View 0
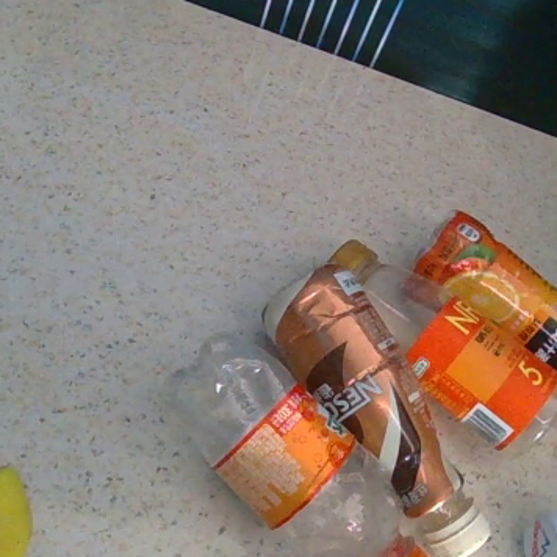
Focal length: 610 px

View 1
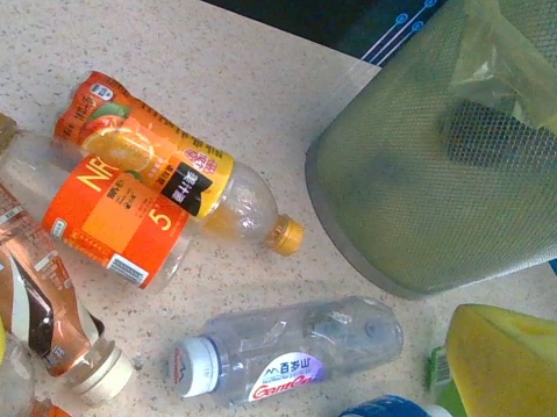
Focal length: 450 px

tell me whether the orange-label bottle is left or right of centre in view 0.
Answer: right
